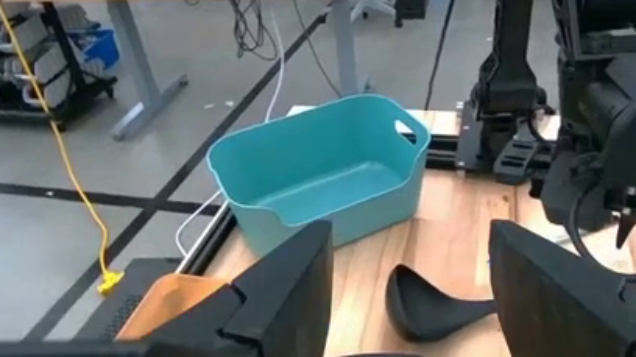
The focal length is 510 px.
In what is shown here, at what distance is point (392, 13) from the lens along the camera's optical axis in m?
3.88

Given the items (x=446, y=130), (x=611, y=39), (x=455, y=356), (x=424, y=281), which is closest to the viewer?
(x=611, y=39)

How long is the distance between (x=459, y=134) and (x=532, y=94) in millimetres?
164

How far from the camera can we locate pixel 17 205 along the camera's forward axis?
246.2 cm

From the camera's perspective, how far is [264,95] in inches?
120.84

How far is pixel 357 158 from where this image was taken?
0.80 m

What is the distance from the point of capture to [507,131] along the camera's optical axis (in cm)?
72.3

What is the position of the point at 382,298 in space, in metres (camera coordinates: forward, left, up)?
(0.600, -0.078, -0.142)

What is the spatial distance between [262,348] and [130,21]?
123.79 inches

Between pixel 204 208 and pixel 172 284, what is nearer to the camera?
pixel 172 284

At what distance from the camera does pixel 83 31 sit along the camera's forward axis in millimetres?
3296

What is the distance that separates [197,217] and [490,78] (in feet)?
5.64

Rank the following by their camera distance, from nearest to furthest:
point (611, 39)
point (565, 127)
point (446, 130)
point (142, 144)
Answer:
point (611, 39) < point (565, 127) < point (446, 130) < point (142, 144)

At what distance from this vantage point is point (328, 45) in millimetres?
3530

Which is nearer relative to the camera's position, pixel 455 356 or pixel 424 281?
pixel 455 356

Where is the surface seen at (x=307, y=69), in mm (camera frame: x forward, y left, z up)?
(3303, 58, 715)

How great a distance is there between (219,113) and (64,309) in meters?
1.43

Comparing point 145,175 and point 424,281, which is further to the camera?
point 145,175

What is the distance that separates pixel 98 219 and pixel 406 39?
7.510ft

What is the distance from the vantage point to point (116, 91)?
133.44 inches

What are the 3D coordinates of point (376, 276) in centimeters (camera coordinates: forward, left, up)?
(62.9, -7.4, -12.2)

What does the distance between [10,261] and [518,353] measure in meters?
2.42

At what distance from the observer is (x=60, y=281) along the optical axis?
1989 mm
